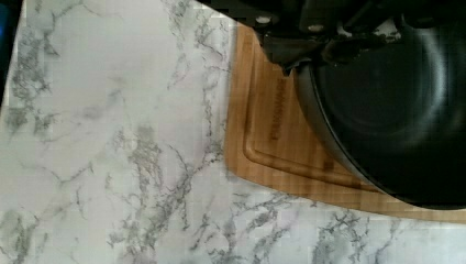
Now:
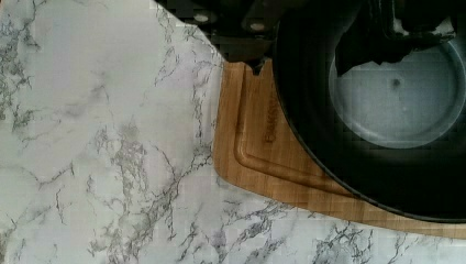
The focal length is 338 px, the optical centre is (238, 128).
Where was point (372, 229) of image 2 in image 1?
[368, 216]
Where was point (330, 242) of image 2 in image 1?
[331, 229]
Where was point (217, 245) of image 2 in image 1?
[227, 234]
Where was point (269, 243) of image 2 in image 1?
[275, 231]
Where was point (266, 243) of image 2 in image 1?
[272, 231]
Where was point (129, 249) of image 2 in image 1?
[145, 239]
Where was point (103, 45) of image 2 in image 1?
[119, 53]
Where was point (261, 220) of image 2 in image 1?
[267, 210]
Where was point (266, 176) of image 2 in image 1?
[272, 170]
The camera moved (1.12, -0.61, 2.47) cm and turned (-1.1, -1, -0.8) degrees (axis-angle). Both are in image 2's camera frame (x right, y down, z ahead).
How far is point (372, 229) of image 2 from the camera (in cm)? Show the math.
Same point in image 1: (368, 216)
Lens distortion: small
Corrected for the turn = (368, 216) rotated by (1.1, 1, 0.8) degrees = (373, 212)
Parallax in y = 212 - 229 = -17 px
Pixels from centre = 212 - 128 = 84 px
Depth = (focal length * move down - pixels from centre * move ahead) / parallax = (338 * (-0.61) - 84 * 2.47) / (-17) = (-206.18 - 207.48) / (-17) = -413.66 / (-17) = 24.3 cm
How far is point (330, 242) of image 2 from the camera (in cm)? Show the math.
Same point in image 1: (331, 229)
Lens distortion: small
Corrected for the turn = (331, 229) rotated by (1.1, 1, 0.8) degrees = (335, 224)
Parallax in y = 224 - 242 = -18 px
Pixels from centre = 224 - 128 = 96 px
Depth = (focal length * move down - pixels from centre * move ahead) / parallax = (338 * (-0.61) - 96 * 2.47) / (-18) = (-206.18 - 237.12) / (-18) = -443.3 / (-18) = 24.6 cm
